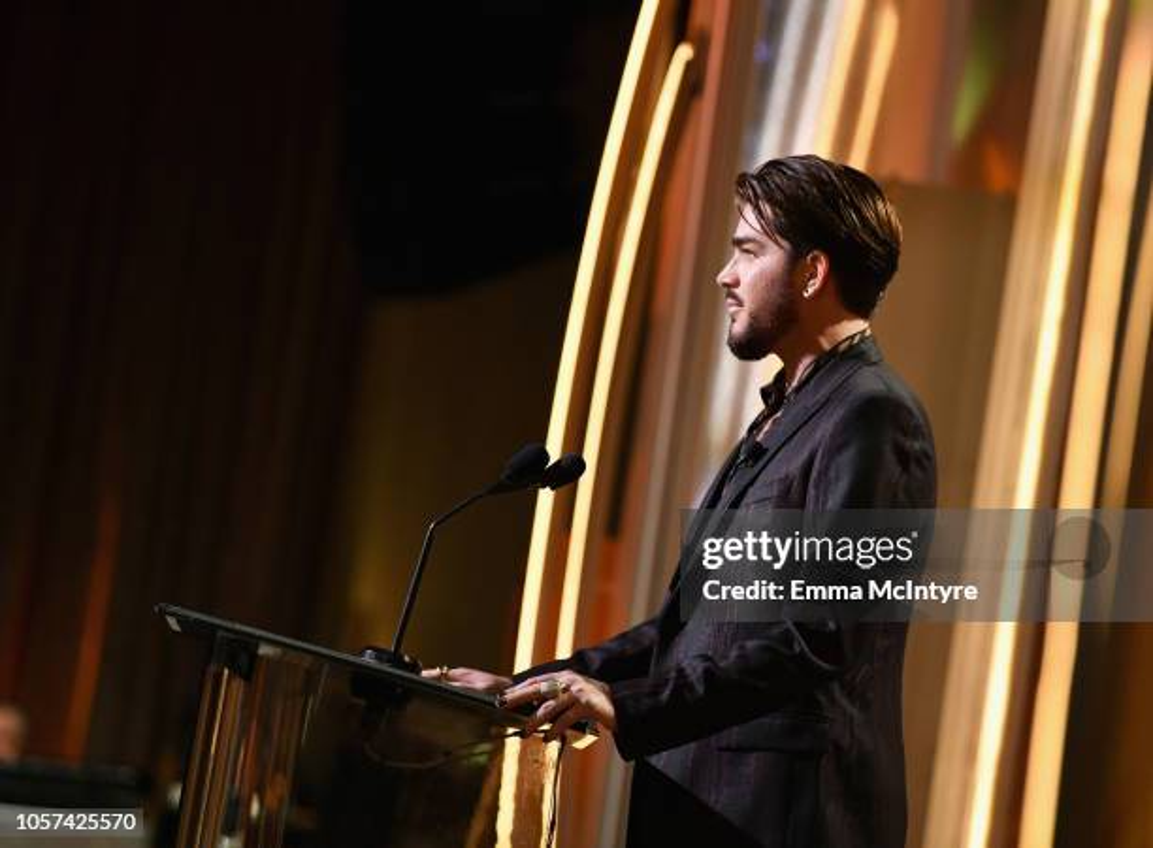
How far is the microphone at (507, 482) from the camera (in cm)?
425.0
